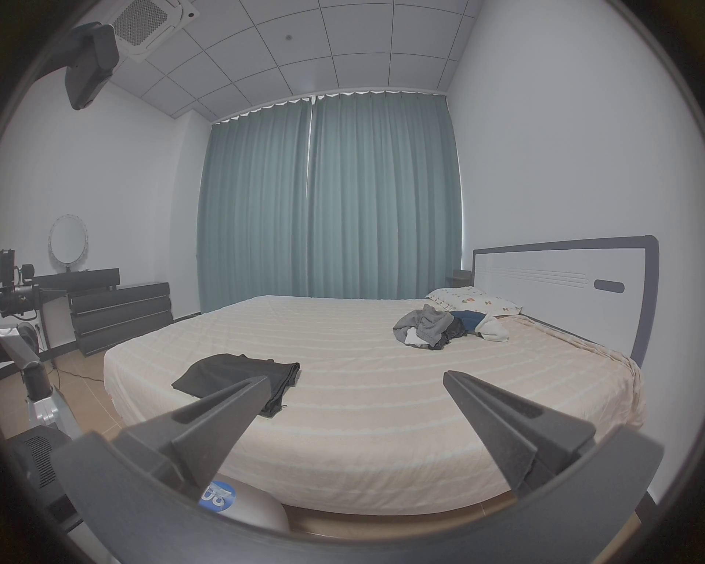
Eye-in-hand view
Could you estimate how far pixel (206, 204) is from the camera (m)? 2.08
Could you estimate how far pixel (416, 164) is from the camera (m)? 1.80
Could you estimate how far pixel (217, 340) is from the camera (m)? 0.68
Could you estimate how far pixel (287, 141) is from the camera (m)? 1.90
